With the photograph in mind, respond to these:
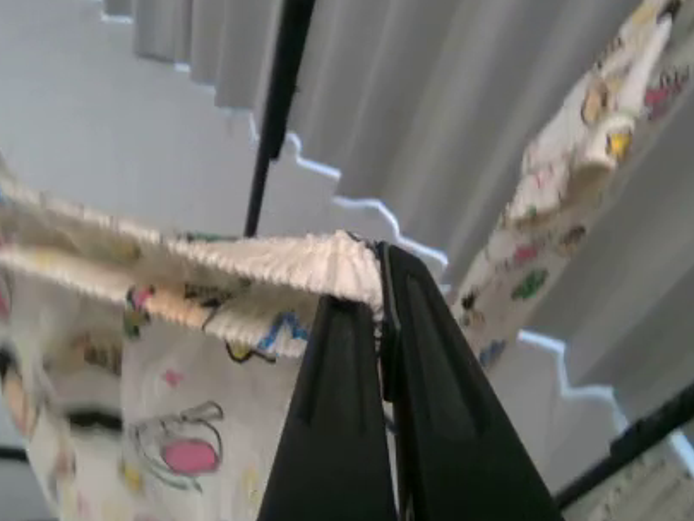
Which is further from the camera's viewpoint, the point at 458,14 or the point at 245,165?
the point at 245,165

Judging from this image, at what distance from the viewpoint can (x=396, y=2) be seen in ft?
4.441

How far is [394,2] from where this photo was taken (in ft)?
4.450

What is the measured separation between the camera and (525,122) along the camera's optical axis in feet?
4.233

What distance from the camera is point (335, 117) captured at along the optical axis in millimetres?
1649

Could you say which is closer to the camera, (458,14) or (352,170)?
(458,14)

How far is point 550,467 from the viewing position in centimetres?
125.1

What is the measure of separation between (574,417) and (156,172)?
1.283 m

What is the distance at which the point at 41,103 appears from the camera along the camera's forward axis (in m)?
1.640

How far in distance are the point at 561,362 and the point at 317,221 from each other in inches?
29.83

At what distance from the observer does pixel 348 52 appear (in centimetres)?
151.0

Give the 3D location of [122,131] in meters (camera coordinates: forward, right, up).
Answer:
(1.646, -0.674, 0.387)

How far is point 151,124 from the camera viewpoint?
1.706 meters

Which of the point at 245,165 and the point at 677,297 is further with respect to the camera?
the point at 245,165

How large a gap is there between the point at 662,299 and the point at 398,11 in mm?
894

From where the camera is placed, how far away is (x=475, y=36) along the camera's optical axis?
50.75 inches

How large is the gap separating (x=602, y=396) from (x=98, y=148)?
1.520 metres

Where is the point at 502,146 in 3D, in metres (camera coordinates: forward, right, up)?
(1.354, 0.370, 0.272)

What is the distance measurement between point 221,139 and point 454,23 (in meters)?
0.791

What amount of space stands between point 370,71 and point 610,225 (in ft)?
2.326

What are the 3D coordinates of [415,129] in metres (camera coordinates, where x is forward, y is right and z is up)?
(1.506, 0.180, 0.349)
